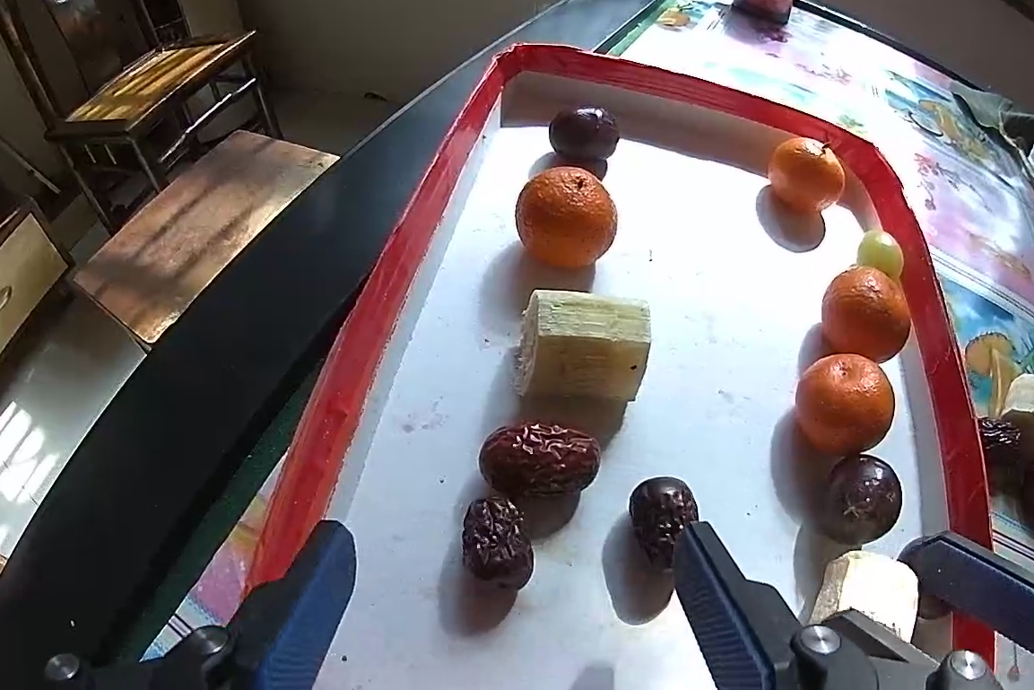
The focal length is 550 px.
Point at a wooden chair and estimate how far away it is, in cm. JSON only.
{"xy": [153, 74], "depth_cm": 93.1}
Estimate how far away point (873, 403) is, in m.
0.15
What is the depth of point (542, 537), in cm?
15.1
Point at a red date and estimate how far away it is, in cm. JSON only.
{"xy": [496, 540], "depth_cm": 13.5}
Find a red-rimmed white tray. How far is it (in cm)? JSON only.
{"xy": [377, 280], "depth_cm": 16.1}
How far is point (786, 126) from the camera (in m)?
0.24
